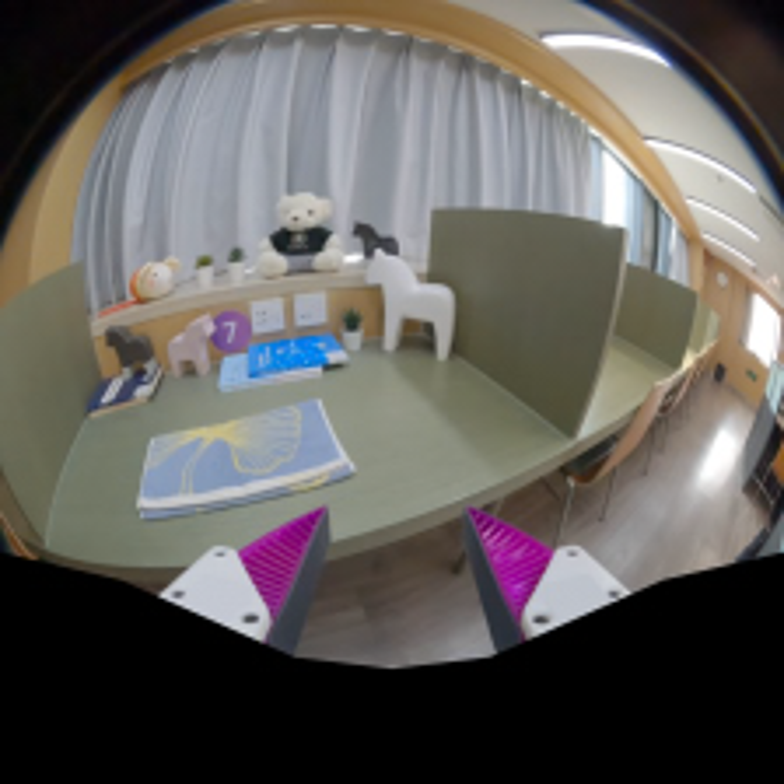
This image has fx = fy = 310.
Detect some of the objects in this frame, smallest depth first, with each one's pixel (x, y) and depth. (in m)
1. blue book: [292, 449]; 0.453 m
2. orange and white plush toy: [152, 281]; 0.589 m
3. pink horse figurine: [190, 344]; 0.620 m
4. small potted plant: [204, 267]; 0.709 m
5. small potted plant: [236, 267]; 0.715 m
6. purple round sign: [232, 330]; 0.721 m
7. blue book: [316, 351]; 0.736 m
8. white horse figurine: [407, 299]; 0.740 m
9. white teddy bear: [302, 243]; 0.753 m
10. small potted plant: [351, 320]; 0.799 m
11. black horse figurine: [365, 232]; 0.815 m
12. wooden chair: [600, 463]; 0.835 m

